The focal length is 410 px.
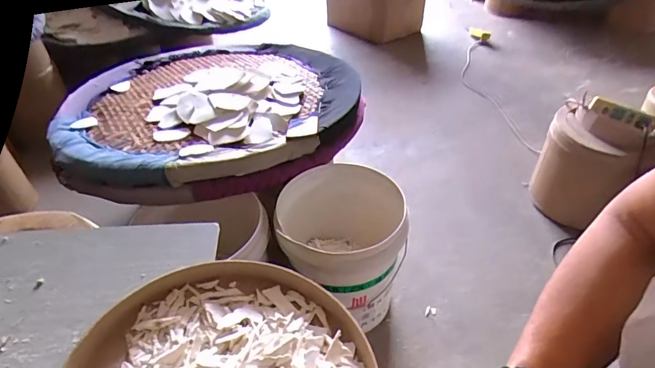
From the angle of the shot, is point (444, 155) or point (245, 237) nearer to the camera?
point (245, 237)

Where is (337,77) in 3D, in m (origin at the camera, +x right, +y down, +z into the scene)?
(0.029, -0.309, 1.184)

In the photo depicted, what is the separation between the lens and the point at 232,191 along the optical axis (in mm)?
943

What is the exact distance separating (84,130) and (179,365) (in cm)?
90.1

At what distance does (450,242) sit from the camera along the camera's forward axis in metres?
1.15

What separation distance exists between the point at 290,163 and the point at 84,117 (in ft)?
2.10

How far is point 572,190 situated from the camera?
106.9 cm

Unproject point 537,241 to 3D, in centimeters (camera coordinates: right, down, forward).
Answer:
(58.9, 16.3, 114.9)

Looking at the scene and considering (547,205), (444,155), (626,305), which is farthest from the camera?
(444,155)

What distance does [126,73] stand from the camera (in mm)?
1390

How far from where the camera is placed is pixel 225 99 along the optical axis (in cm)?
110.9

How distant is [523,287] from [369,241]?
16.43 inches

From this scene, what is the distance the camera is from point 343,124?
0.99 m

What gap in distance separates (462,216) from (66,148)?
3.498 feet

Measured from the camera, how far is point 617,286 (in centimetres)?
30.2

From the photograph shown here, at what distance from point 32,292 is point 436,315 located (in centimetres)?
84.2

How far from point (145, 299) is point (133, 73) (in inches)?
45.50

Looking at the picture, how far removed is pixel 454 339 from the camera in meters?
0.98

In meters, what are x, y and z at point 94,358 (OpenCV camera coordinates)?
(-0.239, 0.179, 0.419)

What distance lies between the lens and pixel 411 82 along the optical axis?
165.1cm

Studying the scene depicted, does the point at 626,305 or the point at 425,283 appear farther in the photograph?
the point at 425,283

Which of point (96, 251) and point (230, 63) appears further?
point (230, 63)

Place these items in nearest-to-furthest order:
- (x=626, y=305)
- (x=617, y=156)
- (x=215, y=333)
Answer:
(x=626, y=305)
(x=215, y=333)
(x=617, y=156)
